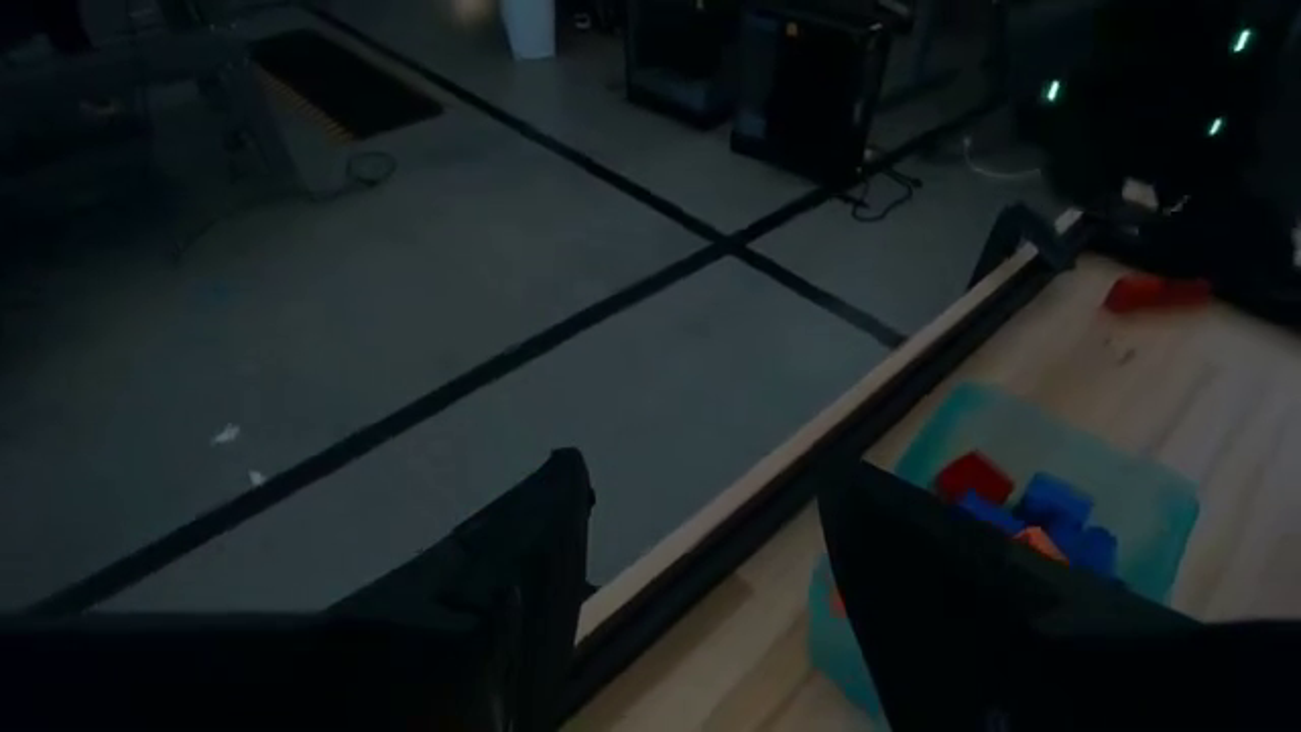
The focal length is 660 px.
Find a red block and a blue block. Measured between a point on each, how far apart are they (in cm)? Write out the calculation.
Red block: at (972, 474), depth ≈ 38.4 cm
Blue block: at (1054, 505), depth ≈ 35.7 cm
Offset across the image ≈ 3.4 cm
Depth offset = 38.4 - 35.7 = 2.7 cm
Total distance = √(offset across the image² + depth offset²) = √(3.4² + 2.7²) = 4.3 cm
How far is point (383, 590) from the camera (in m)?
0.06
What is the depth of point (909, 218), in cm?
228.5
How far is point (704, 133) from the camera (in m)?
2.76
